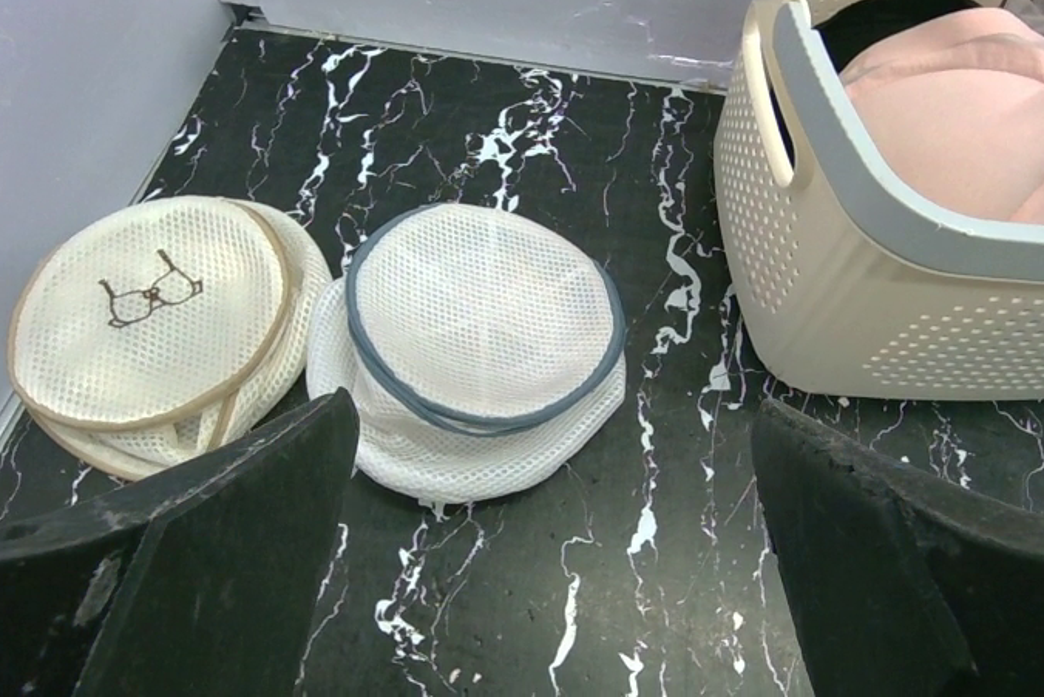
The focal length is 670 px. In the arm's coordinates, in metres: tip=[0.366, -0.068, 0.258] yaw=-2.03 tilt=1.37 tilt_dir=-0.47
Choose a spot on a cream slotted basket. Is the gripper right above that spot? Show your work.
Cream slotted basket: at (915, 302)
Going straight down, the gripper lands at: (538, 579)
Error right in the image ≈ 0.168 m
Error up in the image ≈ 0.103 m
Image right, in the arm's axes = (cos(yaw), sin(yaw)) = (cos(-2.03), sin(-2.03)) = (-0.443, -0.896)
Image up, in the arm's axes = (-sin(yaw), cos(yaw)) = (0.896, -0.443)
Move = error right × image right + error up × image up = 0.168 × (-0.443, -0.896) + 0.103 × (0.896, -0.443) = (0.018, -0.196) m
Goal = tip + move = (0.366, -0.068) + (0.018, -0.196) = (0.384, -0.264) m
Length of the move = √(0.018² + (-0.196)²) = 0.197 m
Lined up (within 0.02 m)? 0.197 ≥ 0.02, so no
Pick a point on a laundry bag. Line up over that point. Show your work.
Laundry bag: at (164, 306)
Going straight down, the gripper lands at: (538, 579)
Error right in the image ≈ -0.233 m
Error up in the image ≈ 0.150 m
Image right, in the arm's axes = (cos(yaw), sin(yaw)) = (cos(-2.03), sin(-2.03)) = (-0.443, -0.896)
Image up, in the arm's axes = (-sin(yaw), cos(yaw)) = (0.896, -0.443)
Move = error right × image right + error up × image up = -0.233 × (-0.443, -0.896) + 0.150 × (0.896, -0.443) = (0.238, 0.142) m
Goal = tip + move = (0.366, -0.068) + (0.238, 0.142) = (0.604, 0.074) m
Length of the move = √(0.238² + 0.142²) = 0.277 m
Lined up before moving (within 0.02 m)? 0.277 ≥ 0.02, so no
